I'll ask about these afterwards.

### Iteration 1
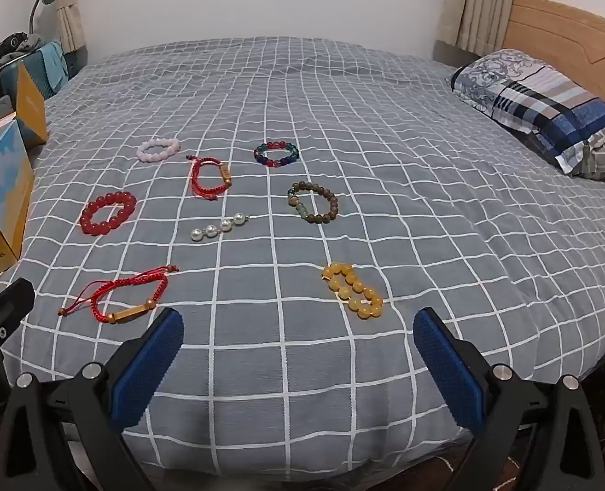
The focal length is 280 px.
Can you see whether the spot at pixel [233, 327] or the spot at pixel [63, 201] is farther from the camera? The spot at pixel [63, 201] lies farther out.

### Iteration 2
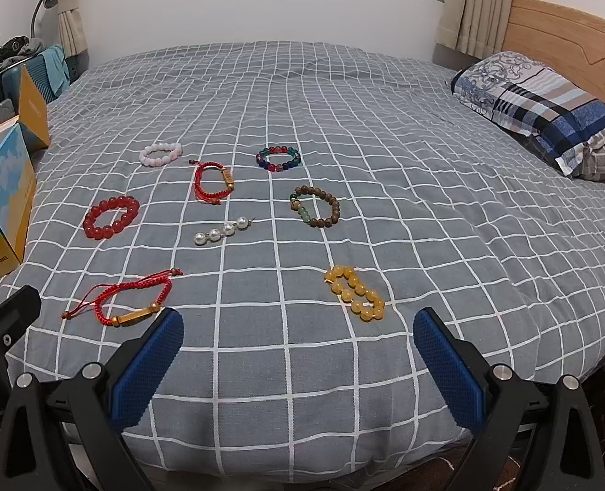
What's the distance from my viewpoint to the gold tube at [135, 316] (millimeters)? I'd say 191 mm.
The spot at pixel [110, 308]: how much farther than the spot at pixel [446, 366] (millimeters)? The spot at pixel [110, 308] is farther by 118 mm.
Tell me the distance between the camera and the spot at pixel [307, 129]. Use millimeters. It's 472 mm away.
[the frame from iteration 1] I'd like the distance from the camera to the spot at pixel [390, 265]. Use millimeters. Estimated at 260 mm.
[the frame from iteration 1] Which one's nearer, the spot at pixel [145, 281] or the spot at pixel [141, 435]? It's the spot at pixel [141, 435].

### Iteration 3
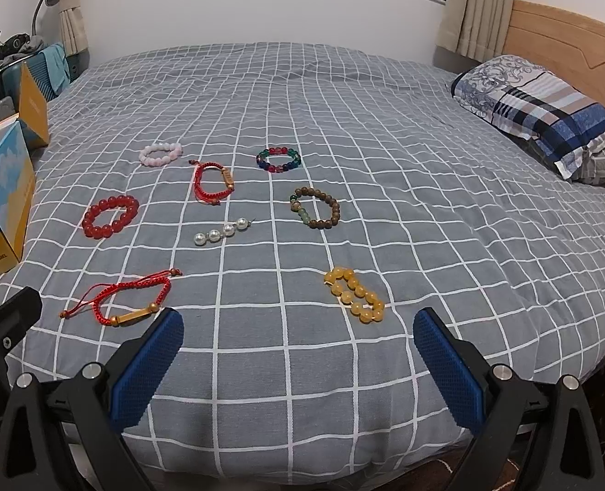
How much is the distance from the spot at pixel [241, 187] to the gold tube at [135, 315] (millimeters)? It comes to 199 mm.

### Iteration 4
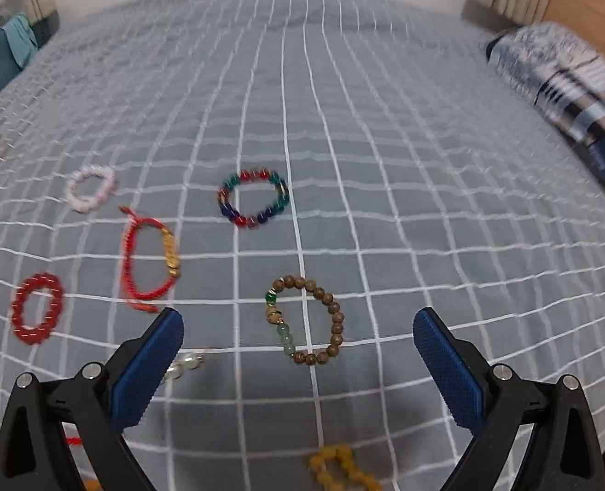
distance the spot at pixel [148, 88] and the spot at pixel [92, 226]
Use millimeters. approx 298 mm
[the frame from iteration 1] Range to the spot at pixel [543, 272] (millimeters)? It's about 259 mm away.
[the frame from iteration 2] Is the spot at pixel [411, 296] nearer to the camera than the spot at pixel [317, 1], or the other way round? That's the spot at pixel [411, 296].
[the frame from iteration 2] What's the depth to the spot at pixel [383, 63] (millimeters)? About 942 mm.
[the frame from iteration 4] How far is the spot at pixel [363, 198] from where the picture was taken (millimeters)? Approximately 257 mm.
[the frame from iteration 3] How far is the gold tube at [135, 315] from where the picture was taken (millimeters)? About 189 mm.
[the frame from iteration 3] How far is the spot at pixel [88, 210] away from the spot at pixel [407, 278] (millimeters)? About 383 mm apart.
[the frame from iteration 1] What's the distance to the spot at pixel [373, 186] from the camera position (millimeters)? 347 mm.
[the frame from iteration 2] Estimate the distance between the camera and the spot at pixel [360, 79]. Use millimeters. 848 mm or so.
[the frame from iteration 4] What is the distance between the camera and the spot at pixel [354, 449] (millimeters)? It's roughly 148 mm from the lens.
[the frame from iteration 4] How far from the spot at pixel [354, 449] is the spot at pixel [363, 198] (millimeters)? Best guess: 210 mm.
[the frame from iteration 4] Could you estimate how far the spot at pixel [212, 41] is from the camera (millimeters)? It's about 494 mm away.
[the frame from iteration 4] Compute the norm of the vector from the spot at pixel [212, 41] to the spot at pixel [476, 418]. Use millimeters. ~713 mm
